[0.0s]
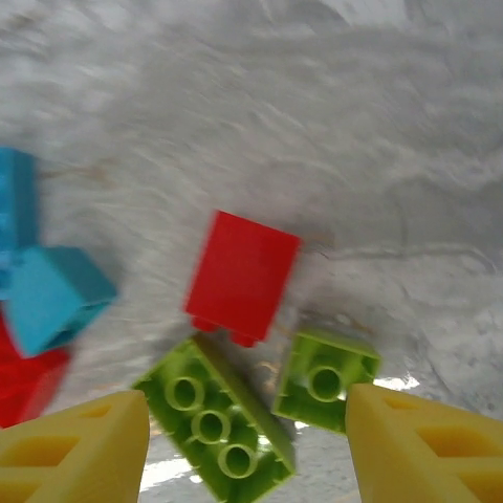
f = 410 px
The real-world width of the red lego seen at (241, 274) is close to 3.2 centimetres.
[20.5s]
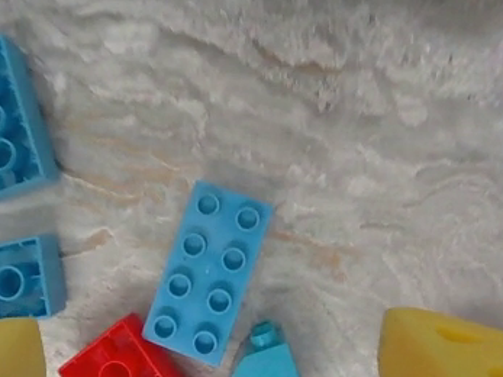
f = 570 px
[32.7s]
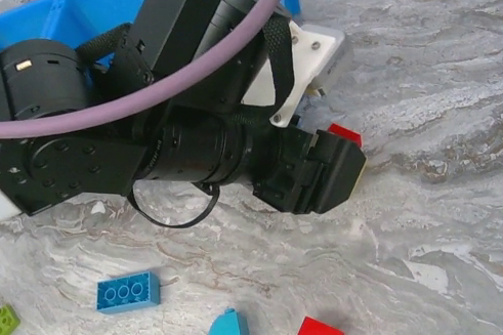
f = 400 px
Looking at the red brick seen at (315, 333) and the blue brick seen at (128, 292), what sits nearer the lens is the red brick.
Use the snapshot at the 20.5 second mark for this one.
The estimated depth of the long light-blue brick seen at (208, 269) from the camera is 21.5 centimetres.
